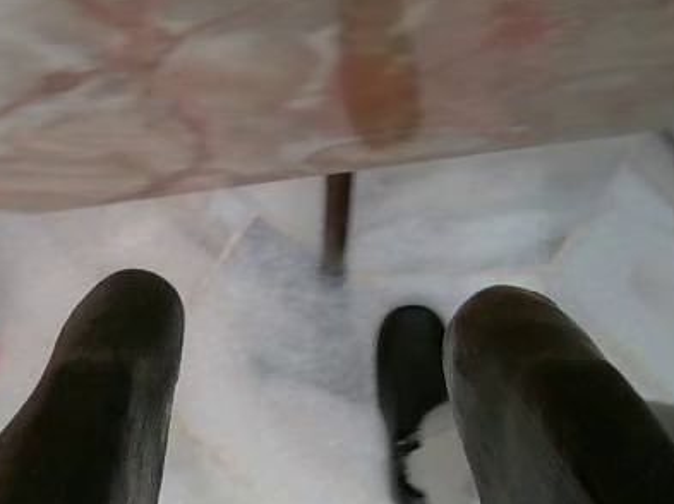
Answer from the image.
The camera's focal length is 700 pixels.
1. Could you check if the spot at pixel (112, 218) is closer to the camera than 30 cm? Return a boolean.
False
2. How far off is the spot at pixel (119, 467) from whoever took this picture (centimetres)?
6.1 cm.
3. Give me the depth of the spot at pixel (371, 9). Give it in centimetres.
19.4 cm.
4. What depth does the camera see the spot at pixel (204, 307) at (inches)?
26.0 in.
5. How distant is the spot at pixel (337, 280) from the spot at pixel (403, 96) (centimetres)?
39.5 cm.
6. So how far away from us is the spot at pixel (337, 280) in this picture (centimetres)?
66.0 cm.
